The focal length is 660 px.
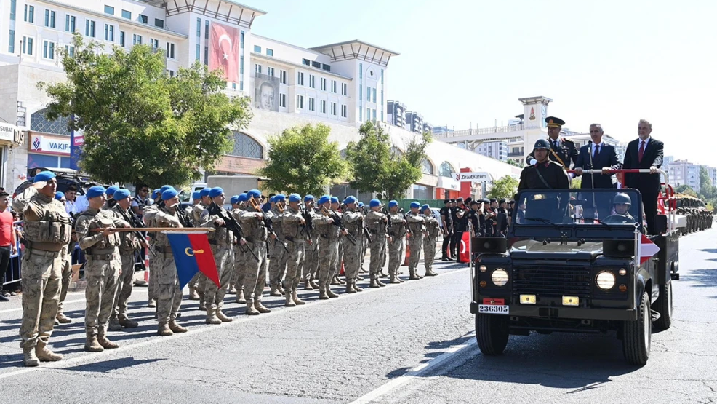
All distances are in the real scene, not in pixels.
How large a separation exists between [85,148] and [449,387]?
16.6m

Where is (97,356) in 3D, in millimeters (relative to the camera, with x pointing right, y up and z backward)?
(-2981, -1763, -7539)

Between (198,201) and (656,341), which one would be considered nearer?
(656,341)

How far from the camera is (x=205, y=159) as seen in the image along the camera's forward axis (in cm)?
2115

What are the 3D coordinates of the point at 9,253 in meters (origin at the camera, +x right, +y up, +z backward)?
(-6.30, -0.93, -11.90)

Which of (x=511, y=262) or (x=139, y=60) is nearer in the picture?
(x=511, y=262)

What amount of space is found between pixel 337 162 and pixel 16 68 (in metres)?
14.7

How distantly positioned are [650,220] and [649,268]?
0.97m

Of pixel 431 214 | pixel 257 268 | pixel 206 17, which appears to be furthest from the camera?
pixel 206 17

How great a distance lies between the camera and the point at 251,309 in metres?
10.9

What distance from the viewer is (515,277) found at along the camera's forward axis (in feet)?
23.0

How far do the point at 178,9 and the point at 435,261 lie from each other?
177ft

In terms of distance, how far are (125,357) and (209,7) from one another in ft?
217

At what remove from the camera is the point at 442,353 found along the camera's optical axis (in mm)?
7754

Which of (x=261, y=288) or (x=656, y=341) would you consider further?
(x=261, y=288)

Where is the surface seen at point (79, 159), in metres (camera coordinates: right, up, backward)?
(-9.72, 1.47, -22.99)

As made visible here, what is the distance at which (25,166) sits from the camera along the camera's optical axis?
28.6 m

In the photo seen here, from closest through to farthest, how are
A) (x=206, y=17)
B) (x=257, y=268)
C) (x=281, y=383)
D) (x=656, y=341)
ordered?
(x=281, y=383) → (x=656, y=341) → (x=257, y=268) → (x=206, y=17)

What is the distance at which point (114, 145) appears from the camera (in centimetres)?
1911

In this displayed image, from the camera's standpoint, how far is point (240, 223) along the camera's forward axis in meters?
11.1

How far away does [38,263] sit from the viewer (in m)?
7.13

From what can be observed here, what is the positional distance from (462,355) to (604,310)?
1.75 metres

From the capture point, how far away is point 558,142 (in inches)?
391
